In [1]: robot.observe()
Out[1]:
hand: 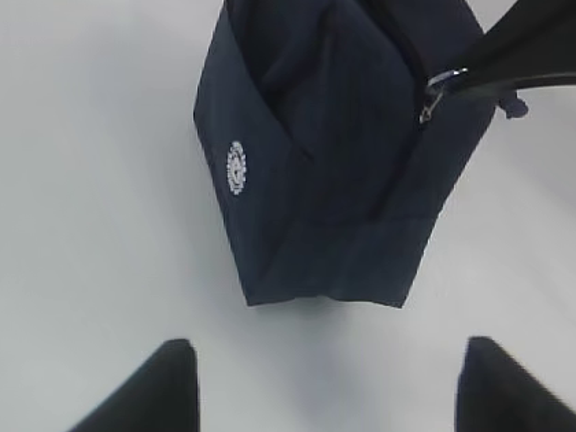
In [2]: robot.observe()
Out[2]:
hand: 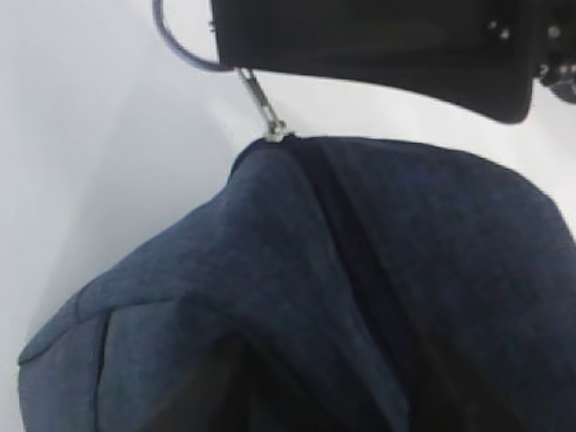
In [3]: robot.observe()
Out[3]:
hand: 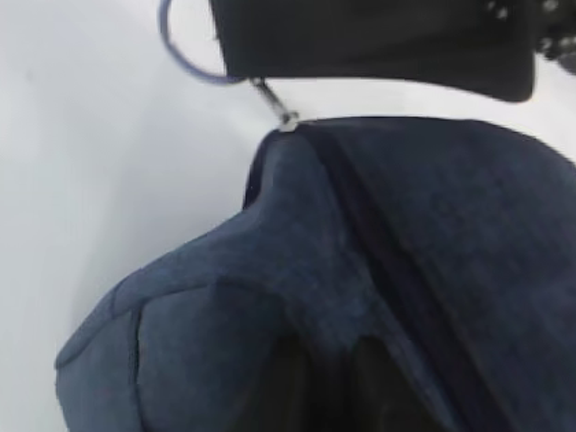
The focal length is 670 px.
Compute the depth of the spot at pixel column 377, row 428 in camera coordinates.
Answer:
Approx. 8.6 centimetres.
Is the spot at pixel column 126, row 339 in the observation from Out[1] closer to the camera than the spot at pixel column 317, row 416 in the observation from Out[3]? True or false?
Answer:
False.
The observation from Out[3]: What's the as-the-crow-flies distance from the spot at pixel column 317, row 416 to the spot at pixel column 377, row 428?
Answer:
Approx. 1.5 centimetres.
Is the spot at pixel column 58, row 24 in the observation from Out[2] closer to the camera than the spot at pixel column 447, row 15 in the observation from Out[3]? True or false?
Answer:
False.
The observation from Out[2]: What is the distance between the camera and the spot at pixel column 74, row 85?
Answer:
Approx. 29.5 centimetres.
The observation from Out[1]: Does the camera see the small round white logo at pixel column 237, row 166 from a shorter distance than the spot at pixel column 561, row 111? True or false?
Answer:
True.
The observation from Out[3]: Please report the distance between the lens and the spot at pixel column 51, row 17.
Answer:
Approx. 31.6 centimetres.
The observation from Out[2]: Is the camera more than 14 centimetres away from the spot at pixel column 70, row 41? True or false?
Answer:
True.
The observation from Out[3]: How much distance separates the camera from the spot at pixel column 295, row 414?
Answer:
Approx. 9.0 centimetres.
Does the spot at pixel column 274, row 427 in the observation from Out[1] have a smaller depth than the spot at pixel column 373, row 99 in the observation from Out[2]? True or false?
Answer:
False.
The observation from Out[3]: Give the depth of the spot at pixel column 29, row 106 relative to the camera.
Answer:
Approx. 30.2 centimetres.
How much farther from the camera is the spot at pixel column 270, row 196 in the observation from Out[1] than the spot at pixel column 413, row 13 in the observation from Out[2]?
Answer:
22.2 centimetres.
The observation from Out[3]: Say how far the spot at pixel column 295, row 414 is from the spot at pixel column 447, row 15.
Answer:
Approx. 11.9 centimetres.
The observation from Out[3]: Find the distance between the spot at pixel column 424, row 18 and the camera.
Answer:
Approx. 17.1 centimetres.
